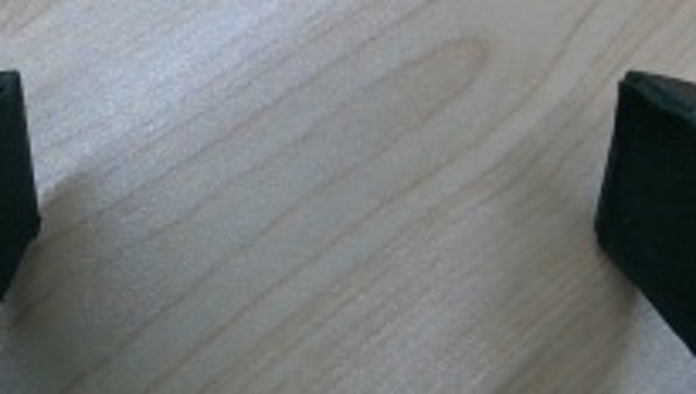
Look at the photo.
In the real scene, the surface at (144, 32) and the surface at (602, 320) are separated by 78 mm, point to point.
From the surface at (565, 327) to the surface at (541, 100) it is 34 mm.
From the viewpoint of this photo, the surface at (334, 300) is 101 mm away.
